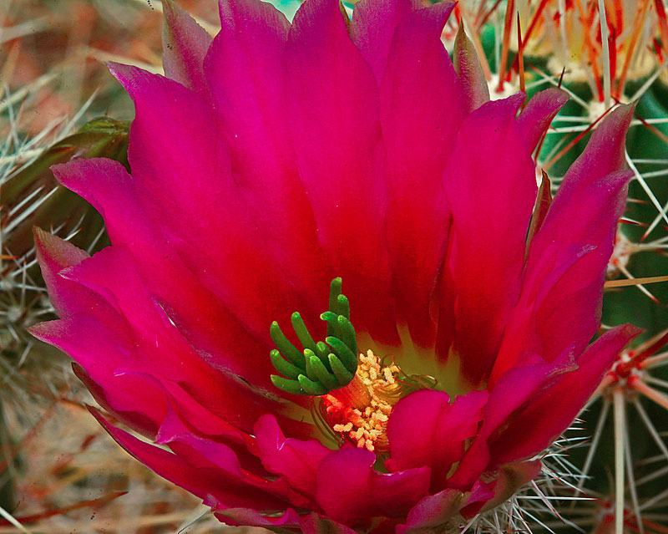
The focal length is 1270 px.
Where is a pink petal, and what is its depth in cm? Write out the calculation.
Position in the image: (488, 227)
Endpoints: (478, 380), (495, 102)
Size in pixels = sqrt((495 - 478)^2 + (380 - 102)^2) = 279 px
Actual size ≈ 3.4 cm
Distance = focal length * actual size / size in pixels = 1270 * 3.4 / 279 = 15.5 cm
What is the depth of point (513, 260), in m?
0.155
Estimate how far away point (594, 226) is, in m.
0.147
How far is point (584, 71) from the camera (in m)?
0.190
